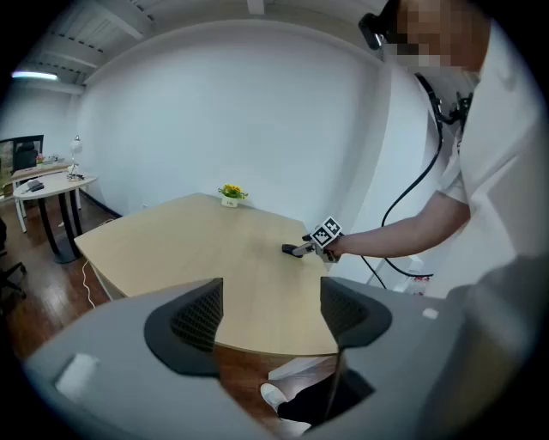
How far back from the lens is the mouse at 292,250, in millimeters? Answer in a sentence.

From where the picture was taken, the mouse at 292,250 is about 595mm away.

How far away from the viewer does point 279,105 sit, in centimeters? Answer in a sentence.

Seen from the camera, point 279,105 lies at a depth of 87.7cm.

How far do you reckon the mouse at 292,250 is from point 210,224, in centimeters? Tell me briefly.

Straight-line distance, the mouse at 292,250 to point 210,224: 44.9cm.

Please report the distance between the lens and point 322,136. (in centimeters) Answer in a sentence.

In this image, the depth of point 322,136 is roughly 95.4cm.

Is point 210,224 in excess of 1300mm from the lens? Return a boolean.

false

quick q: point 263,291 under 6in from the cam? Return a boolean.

false

